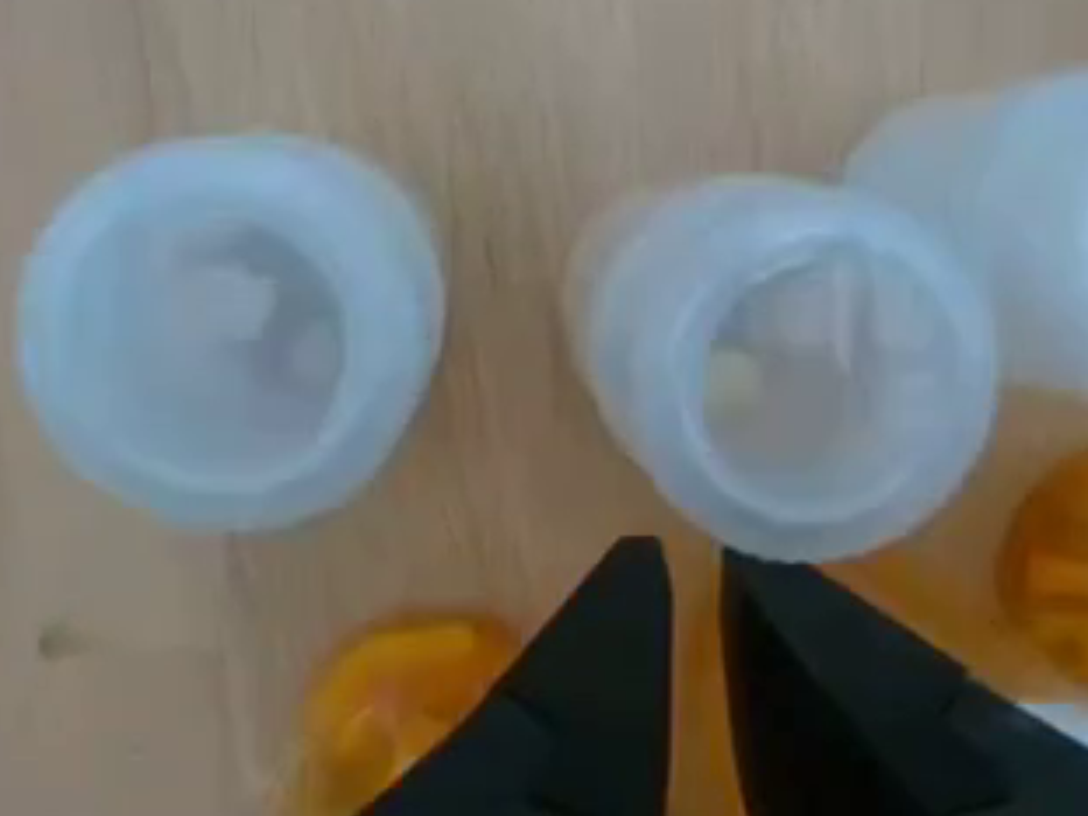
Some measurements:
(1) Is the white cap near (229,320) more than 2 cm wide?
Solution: Yes.
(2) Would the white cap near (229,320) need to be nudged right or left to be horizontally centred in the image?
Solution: Right.
